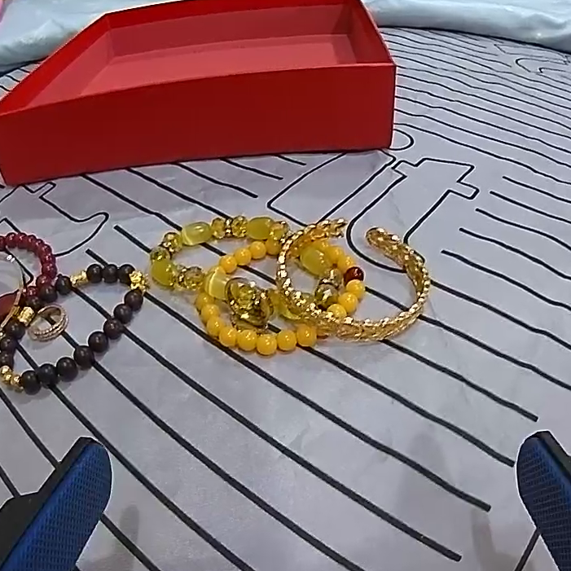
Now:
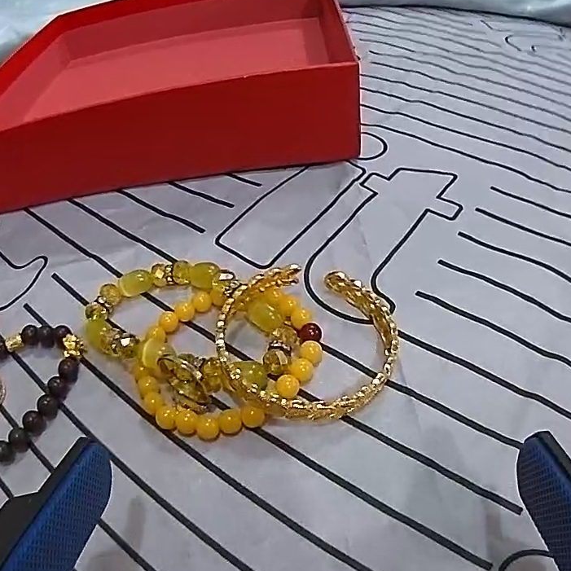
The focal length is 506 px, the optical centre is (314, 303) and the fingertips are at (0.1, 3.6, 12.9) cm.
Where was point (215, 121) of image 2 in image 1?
[269, 105]
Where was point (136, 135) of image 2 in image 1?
[197, 112]
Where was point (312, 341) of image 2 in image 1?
[356, 280]
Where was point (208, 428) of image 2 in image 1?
[267, 345]
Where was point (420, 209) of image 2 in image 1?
[443, 190]
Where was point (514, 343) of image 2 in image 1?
[525, 292]
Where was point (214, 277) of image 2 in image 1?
[271, 228]
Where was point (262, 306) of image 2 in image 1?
[313, 252]
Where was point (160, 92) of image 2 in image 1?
[217, 77]
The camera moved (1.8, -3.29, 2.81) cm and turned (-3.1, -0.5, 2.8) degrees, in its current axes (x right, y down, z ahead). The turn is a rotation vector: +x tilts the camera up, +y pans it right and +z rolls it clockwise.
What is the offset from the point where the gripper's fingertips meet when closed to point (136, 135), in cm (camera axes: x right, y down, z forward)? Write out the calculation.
Same point in image 1: (197, 112)
Lens distortion: too large to triangulate
Depth by eye: about 21.4 cm
Right of the camera: about -8.2 cm
Down from the camera: about -7.7 cm
From the fingertips = (right, down, depth) - fingertips = (-8.2, -7.7, 21.4) - (0.1, 3.6, 12.9) = (-8.3, -11.3, 8.5) cm
Would closing now pinch that exact spot? no
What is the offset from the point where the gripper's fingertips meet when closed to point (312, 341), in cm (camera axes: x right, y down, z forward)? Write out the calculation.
Same point in image 1: (356, 280)
Lens distortion: small
Corrected for the turn = (356, 280) rotated by (3.1, 0.5, -2.8) degrees = (359, 250)
Shift in y = 250 - 341 = -91 px
Pixels from centre = 250 - 303 = -53 px
Depth = (focal length * move down - pixels from centre * move ahead) / shift = (506 * (-3.29) - (-53) * 2.81) / (-91) = (-1664.74 - (-148.93)) / (-91) = -1515.81 / (-91) = 16.7 cm
Right of the camera = (x - centre x) * depth / focal length = (312 - 314) * 16.7 / 506 = -0.1 cm
Down from the camera = (y - centre y) * depth / focal length = (341 - 303) * 16.7 / 506 = 1.3 cm
From the fingertips = (right, down, depth) - fingertips = (-0.1, 1.3, 16.7) - (0.1, 3.6, 12.9) = (-0.2, -2.3, 3.8) cm
Would closing now pinch that exact spot? no
